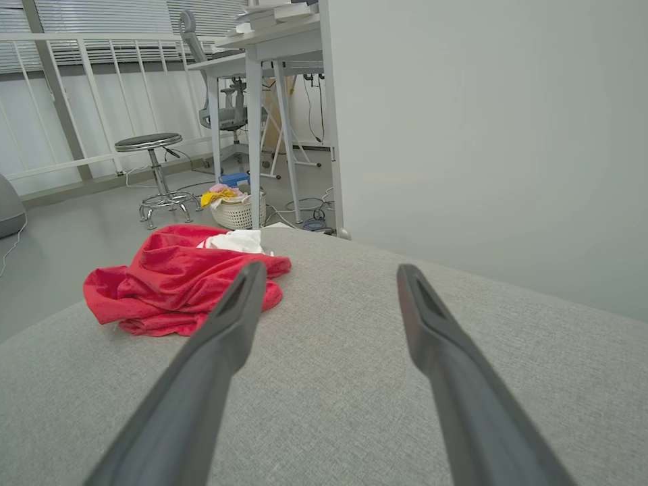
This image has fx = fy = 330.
The real-world distance between the spot at 640,166 and the spot at 407,74 is approximately 38 cm.
Comparing the spot at 201,157 and the spot at 121,71, the smaller distance from the camera belongs to the spot at 121,71.
Of the spot at 111,49 and the spot at 640,166, the camera is closer to the spot at 640,166.
The camera depth at the spot at 551,309 is 35 cm.
The depth of the spot at 407,74 is 61 cm.
